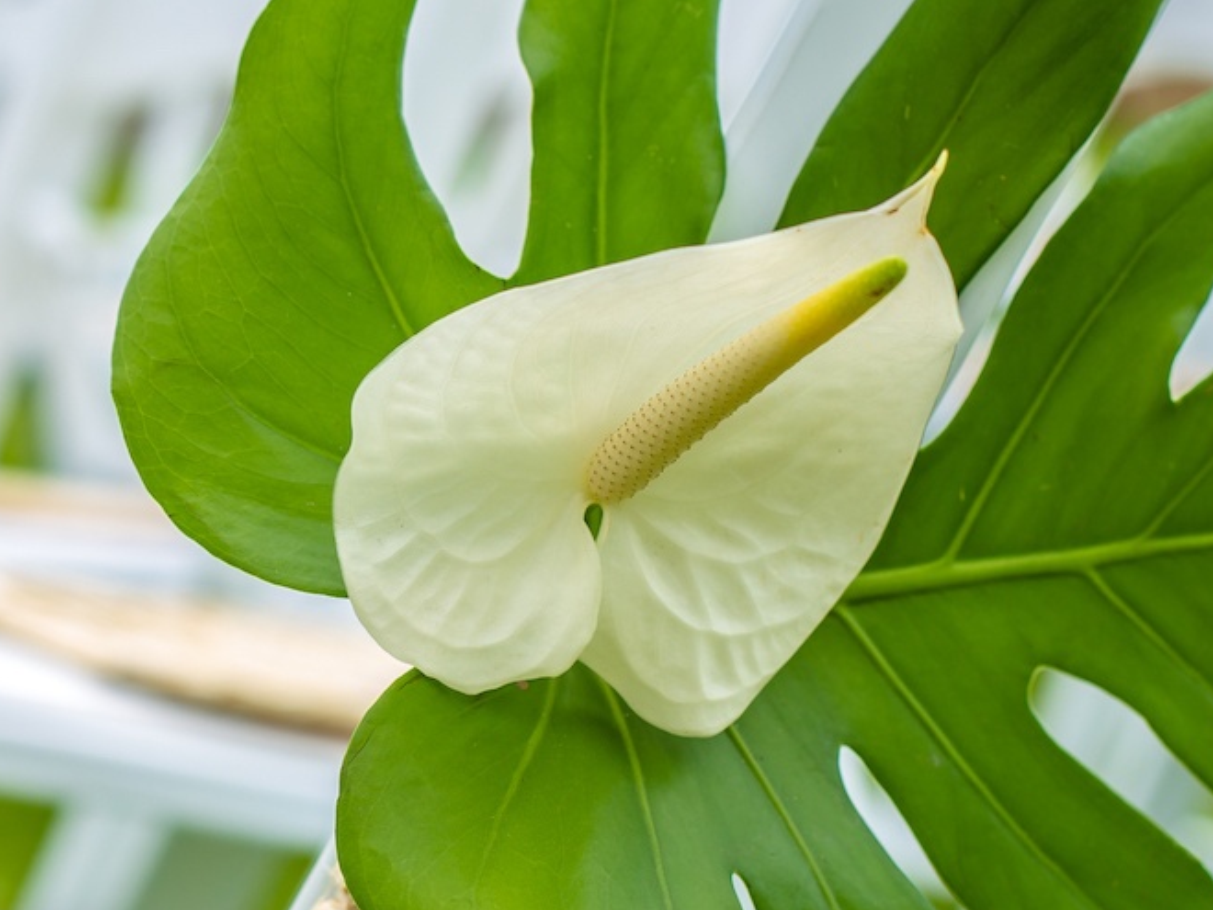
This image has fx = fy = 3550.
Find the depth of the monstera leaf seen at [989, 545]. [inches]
25.6
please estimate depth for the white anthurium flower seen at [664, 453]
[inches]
23.1
